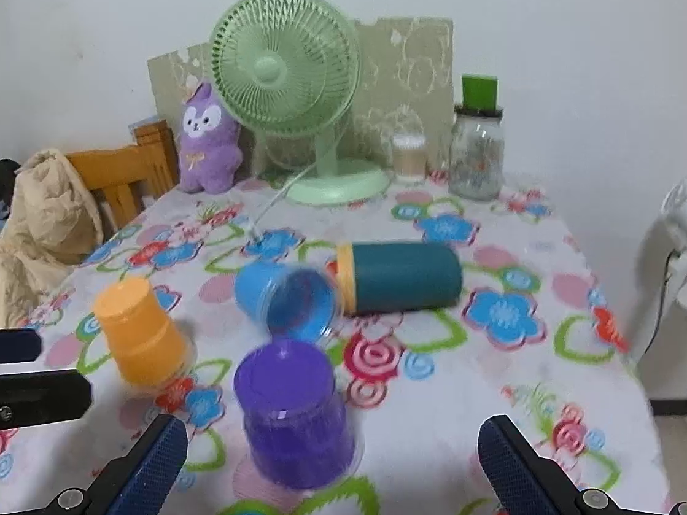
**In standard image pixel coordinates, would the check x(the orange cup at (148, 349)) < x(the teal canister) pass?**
yes

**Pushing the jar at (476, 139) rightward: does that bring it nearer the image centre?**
no

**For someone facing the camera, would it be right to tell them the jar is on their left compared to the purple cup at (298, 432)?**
yes

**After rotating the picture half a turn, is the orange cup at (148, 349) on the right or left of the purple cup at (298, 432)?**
right

